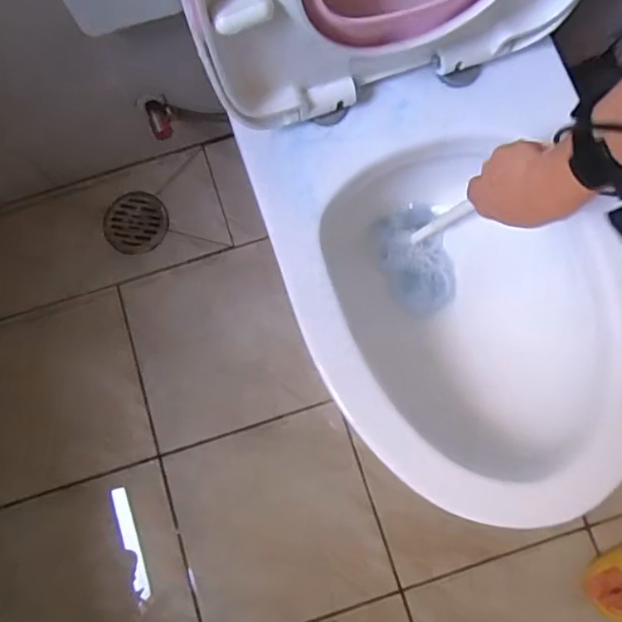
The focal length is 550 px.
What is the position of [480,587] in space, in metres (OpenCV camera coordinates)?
(0.258, 0.421, 0.835)

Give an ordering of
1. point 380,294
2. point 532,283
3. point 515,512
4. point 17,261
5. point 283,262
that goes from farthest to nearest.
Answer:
point 17,261 > point 380,294 > point 532,283 > point 283,262 > point 515,512

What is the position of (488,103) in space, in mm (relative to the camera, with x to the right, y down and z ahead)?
(193, -225, 593)

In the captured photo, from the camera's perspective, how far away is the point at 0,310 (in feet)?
3.01

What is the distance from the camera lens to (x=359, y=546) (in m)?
0.85

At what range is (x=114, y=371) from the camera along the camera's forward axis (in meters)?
0.92

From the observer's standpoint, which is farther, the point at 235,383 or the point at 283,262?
the point at 235,383

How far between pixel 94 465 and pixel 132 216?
0.43 metres

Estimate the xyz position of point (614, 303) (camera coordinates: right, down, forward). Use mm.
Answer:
(310, -8, 561)

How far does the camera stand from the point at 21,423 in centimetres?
90.8

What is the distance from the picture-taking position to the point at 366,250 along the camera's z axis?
73.3 cm

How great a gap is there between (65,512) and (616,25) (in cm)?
112.5

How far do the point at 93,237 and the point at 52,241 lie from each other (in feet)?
0.22

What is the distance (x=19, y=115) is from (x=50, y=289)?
0.948ft

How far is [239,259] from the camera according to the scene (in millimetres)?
946

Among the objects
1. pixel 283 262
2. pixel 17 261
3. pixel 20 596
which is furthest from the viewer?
pixel 17 261

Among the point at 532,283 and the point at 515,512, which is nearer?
the point at 515,512

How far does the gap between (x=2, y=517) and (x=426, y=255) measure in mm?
766

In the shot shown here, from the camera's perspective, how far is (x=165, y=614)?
32.67 inches

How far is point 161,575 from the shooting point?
839 millimetres

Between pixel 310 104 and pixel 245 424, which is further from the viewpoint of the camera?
pixel 245 424

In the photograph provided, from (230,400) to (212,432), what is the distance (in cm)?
5.7

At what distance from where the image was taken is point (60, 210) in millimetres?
967
